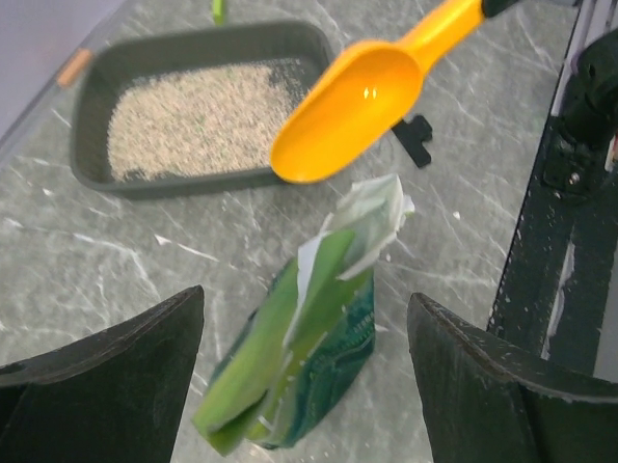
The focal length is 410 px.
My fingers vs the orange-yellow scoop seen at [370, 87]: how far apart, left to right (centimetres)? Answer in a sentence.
The horizontal offset in the image from the tool tip to the orange-yellow scoop seen at [370, 87] is 3.7cm right.

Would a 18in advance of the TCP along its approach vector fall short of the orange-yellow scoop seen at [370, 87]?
Nope

